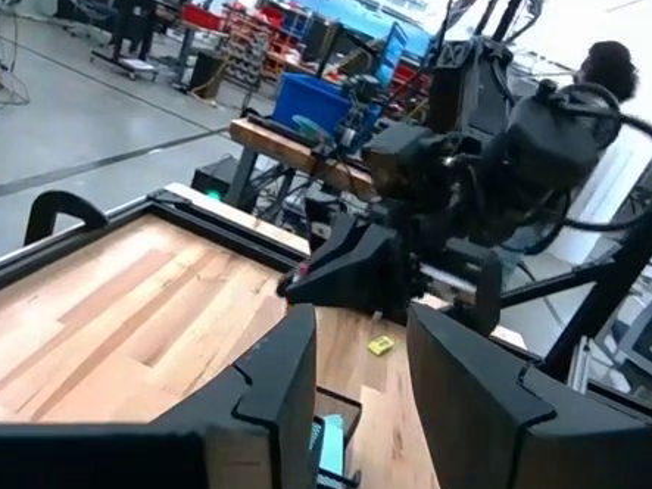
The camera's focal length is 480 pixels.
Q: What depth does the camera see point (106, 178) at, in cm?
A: around 298.6 centimetres
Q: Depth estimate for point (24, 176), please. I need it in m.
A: around 2.598 metres
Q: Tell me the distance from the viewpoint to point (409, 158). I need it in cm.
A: around 34.6 centimetres
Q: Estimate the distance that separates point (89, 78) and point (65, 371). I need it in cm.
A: around 533.1 centimetres
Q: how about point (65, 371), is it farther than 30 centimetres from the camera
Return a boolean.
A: true
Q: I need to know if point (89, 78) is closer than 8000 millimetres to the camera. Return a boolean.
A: true
